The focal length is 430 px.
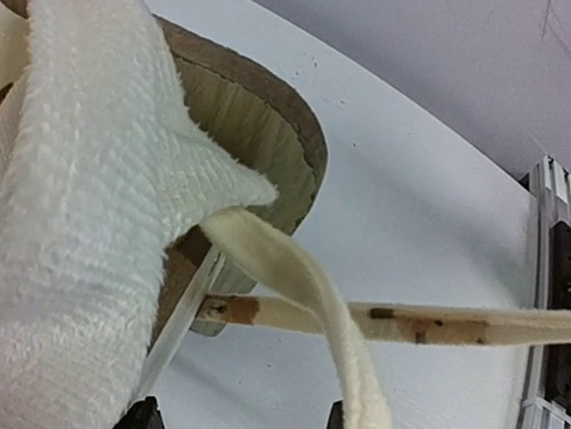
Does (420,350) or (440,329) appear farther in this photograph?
(420,350)

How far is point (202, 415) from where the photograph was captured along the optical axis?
192 millimetres

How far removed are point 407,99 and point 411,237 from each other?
184 millimetres

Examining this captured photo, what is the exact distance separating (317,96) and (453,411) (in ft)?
0.902

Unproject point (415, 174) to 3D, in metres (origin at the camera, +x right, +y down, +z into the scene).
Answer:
(0.112, -0.034, 0.359)

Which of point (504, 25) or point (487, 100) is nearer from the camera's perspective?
point (504, 25)

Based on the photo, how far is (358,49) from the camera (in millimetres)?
452

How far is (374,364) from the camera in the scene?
0.799 ft

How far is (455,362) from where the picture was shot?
0.265m

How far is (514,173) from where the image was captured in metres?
0.465

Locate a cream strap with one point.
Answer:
(356,411)

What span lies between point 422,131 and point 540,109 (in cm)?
14.9

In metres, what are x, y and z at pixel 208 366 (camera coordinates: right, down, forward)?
(-0.038, 0.078, 0.207)

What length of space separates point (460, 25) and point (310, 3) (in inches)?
6.51

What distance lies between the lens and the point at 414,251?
307mm

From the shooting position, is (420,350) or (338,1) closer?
(420,350)

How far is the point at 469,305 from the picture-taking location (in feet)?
0.982

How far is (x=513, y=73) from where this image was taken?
1.301ft
